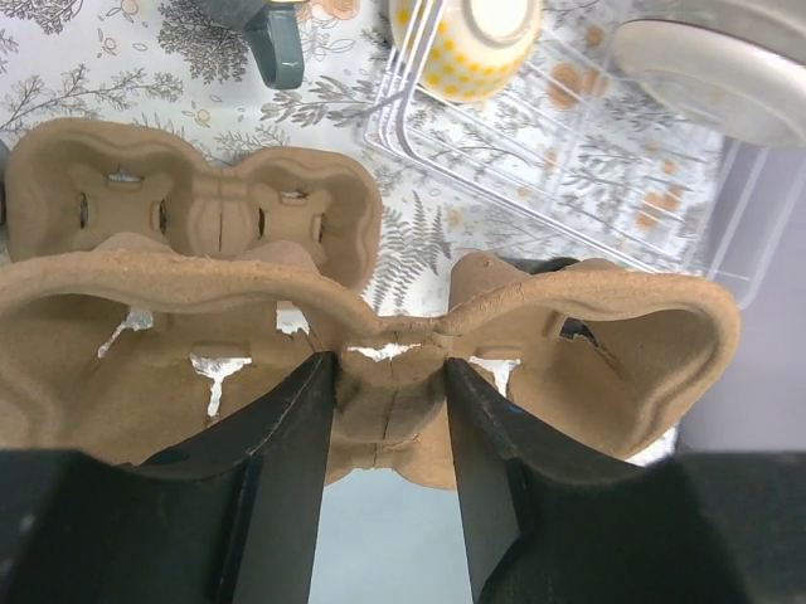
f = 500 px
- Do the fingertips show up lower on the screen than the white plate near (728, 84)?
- Yes.
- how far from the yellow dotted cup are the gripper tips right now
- I'd put it at 27.9 centimeters.
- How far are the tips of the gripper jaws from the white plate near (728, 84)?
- The gap is 34.5 centimeters.
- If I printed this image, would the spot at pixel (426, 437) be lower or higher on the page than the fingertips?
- In the image, the spot at pixel (426, 437) appears lower than the fingertips.
